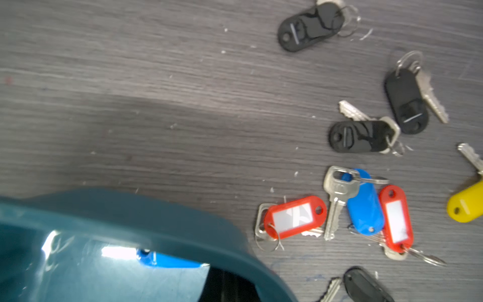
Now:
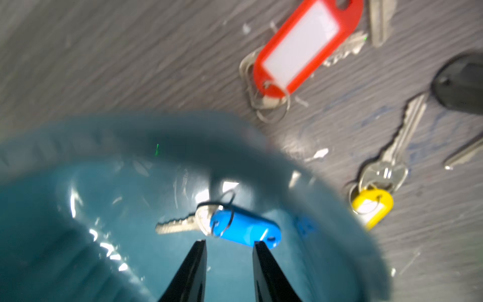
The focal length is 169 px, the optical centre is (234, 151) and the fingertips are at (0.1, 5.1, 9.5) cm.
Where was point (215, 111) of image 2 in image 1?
[230, 219]
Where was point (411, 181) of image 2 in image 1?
out of view
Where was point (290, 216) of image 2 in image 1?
out of view
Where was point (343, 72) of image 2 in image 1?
[307, 242]
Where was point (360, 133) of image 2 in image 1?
[304, 285]
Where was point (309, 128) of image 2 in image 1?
[278, 264]
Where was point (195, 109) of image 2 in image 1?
[219, 210]
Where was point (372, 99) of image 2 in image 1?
[316, 267]
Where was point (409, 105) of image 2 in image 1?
[332, 281]
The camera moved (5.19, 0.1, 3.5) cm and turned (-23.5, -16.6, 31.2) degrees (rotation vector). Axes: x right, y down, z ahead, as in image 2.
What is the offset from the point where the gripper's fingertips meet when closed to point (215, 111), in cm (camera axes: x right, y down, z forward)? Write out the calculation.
Same point in image 1: (230, 219)
Lens distortion: small
With the camera's turn undone = (230, 219) rotated by (23.5, 16.6, -31.2) degrees = (294, 130)
Shift in x = 294 - 215 = 79 px
Pixels from centre = 294 - 234 = 60 px
Depth = (focal length · move right - pixels from centre · move ahead) / shift = (169 · 5.19 - 60 · 3.5) / 79 = (877.11 - 210) / 79 = 667.11 / 79 = 8.4 cm
Right of the camera = (x - centre x) · depth / focal length = (215 - 234) · 8.4 / 169 = -0.9 cm
Down from the camera = (y - centre y) · depth / focal length = (111 - 151) · 8.4 / 169 = -2.0 cm
From the fingertips = (right, down, depth) - fingertips = (-0.9, -2.0, 8.4) - (0.1, 5.1, 9.5) = (-1.0, -7.1, -1.1) cm
Between the fingers? no
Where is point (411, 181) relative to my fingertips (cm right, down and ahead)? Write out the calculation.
Same point in image 1: out of view, so can't triangulate
Estimated depth ≈ 9.4 cm
Right of the camera ≈ 9.9 cm
Down from the camera ≈ 1.5 cm
From the fingertips = (right, down, depth) - fingertips = (9.9, 1.5, 9.4) - (0.1, 5.1, 9.5) = (9.8, -3.6, -0.1) cm
Between the fingers? no
